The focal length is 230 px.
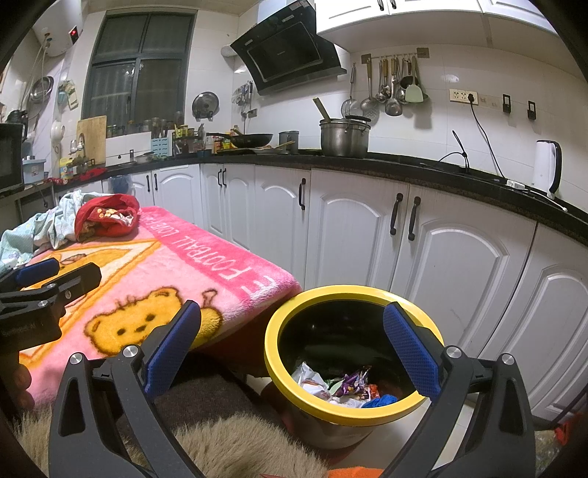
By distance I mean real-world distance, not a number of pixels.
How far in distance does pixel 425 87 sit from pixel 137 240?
136.0 cm

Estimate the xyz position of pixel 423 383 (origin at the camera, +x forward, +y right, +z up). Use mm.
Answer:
(64, 51, -56)

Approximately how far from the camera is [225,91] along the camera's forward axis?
199.9cm

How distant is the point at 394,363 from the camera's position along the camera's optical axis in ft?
1.18

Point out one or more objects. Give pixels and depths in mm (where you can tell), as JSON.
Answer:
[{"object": "kettle", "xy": [547, 167]}, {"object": "dark counter", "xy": [404, 165], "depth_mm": 536}]

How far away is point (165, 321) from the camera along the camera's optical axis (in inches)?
9.25

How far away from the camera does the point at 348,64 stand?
104.6 centimetres

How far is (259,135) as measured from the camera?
55.81 inches

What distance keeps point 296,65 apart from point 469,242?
4.968 ft

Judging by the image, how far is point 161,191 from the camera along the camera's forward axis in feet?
4.91

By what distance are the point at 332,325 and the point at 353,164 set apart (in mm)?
489

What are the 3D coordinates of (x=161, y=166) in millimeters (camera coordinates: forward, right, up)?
(1448, -1003, 575)

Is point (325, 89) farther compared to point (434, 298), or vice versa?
point (325, 89)

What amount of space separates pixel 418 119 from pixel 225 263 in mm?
1134

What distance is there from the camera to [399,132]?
1.01 m

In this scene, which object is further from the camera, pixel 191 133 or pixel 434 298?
pixel 191 133

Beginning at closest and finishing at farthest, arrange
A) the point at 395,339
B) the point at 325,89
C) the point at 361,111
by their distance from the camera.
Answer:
the point at 395,339 < the point at 361,111 < the point at 325,89

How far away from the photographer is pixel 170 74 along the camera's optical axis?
5.318 ft
